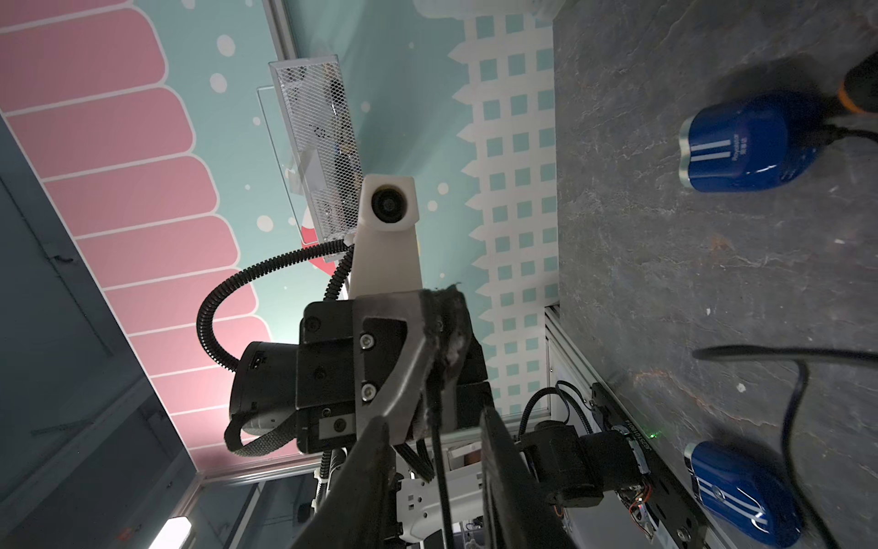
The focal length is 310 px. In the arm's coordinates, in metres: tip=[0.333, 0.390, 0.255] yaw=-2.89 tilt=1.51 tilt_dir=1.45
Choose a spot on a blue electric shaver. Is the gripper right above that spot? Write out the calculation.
Blue electric shaver: at (746, 142)
Where the gripper would land: right of the image
Gap right in the image: about -0.083 m
Gap up in the image: about -0.103 m
Image right, in the arm's axes = (cos(yaw), sin(yaw)) = (cos(-2.89), sin(-2.89)) = (-0.969, -0.249)
Image up, in the arm's axes = (-sin(yaw), cos(yaw)) = (0.249, -0.969)
Move = gap right * image right + gap up * image up = -0.083 * (-0.969, -0.249) + (-0.103) * (0.249, -0.969) = (0.055, 0.120) m
New position = tip + move = (0.333, 0.390) + (0.055, 0.120) = (0.388, 0.510) m
Length of the move = sqrt(0.055^2 + 0.120^2) = 0.132 m
Lined up (within 0.02 m)? 0.132 >= 0.02, so no
